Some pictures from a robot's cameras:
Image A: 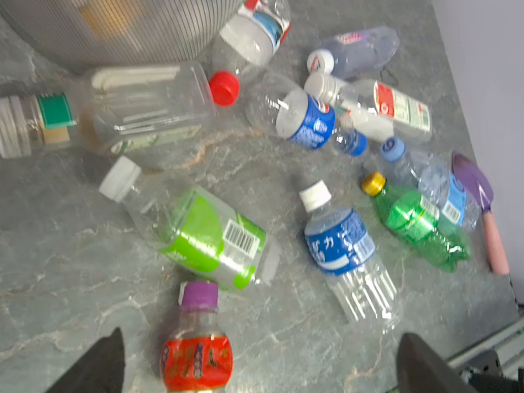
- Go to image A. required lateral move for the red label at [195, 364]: left
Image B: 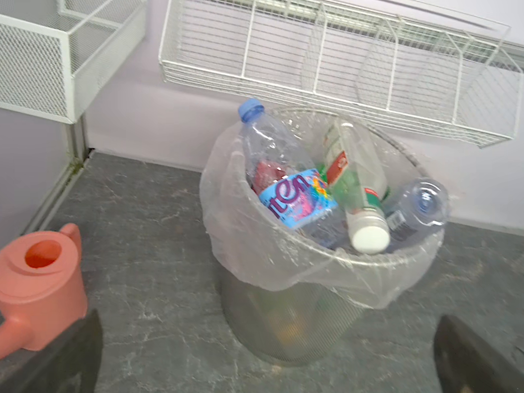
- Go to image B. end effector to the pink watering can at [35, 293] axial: 220 mm
